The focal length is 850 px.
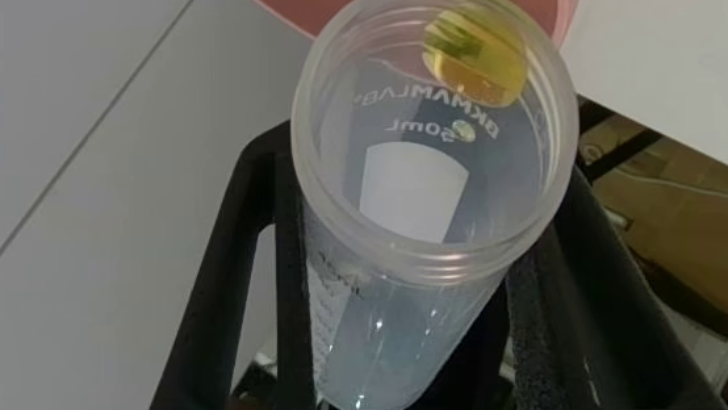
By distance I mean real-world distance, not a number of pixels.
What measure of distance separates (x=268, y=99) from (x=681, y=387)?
0.496 metres

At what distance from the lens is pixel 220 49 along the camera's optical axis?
483 mm

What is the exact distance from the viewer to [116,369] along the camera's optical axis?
0.548 meters

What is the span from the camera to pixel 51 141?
39.5 cm

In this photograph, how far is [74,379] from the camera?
0.508 metres

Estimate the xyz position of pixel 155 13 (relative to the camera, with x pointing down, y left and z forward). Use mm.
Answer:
(-96, 104, 417)

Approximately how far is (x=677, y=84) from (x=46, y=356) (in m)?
0.358

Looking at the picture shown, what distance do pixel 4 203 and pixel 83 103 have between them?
60 millimetres

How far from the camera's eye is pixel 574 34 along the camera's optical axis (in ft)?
1.134

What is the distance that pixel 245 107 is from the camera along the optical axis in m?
0.537

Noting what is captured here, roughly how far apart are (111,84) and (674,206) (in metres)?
2.133

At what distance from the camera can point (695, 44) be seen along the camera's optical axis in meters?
0.309

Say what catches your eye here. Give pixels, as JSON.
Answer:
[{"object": "clear test tube", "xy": [419, 238]}, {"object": "small yellow drop", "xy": [472, 57]}]

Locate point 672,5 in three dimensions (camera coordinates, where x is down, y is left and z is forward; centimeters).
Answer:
(-7.0, -10.8, 29.9)

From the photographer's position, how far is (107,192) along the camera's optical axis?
452mm
